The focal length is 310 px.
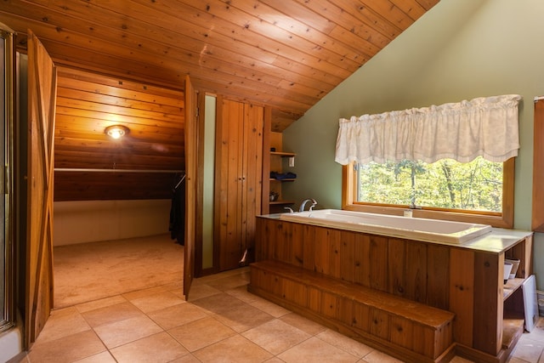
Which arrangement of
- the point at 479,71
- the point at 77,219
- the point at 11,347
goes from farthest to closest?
the point at 77,219
the point at 479,71
the point at 11,347

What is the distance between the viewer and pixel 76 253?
4.32 metres

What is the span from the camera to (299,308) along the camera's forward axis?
2.56m

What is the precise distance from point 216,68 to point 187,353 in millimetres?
2573

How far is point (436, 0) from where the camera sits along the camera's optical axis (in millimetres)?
3291

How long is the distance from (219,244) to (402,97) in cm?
267

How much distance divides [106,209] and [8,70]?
11.6 feet

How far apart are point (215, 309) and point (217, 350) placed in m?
0.64

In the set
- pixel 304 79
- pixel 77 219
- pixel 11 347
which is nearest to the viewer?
pixel 11 347

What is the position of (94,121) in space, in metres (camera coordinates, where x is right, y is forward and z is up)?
(-2.00, 3.53, 0.68)

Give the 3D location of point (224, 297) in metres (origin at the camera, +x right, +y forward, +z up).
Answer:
(-0.44, 2.91, -1.07)

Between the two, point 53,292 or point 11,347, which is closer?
point 11,347

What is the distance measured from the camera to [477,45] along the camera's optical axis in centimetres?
303

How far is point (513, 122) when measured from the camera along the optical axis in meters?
2.75

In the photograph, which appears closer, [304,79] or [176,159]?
[304,79]

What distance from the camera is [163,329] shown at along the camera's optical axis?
2.28 m

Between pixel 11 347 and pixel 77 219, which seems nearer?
pixel 11 347

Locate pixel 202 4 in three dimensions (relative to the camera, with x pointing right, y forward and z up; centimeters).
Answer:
(-55, 248, 140)

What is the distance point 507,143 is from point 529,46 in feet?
2.83

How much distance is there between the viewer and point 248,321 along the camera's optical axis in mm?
2418

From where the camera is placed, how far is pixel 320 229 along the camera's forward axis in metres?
2.75

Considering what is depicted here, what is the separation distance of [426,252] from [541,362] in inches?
35.7

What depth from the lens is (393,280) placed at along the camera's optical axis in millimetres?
2285
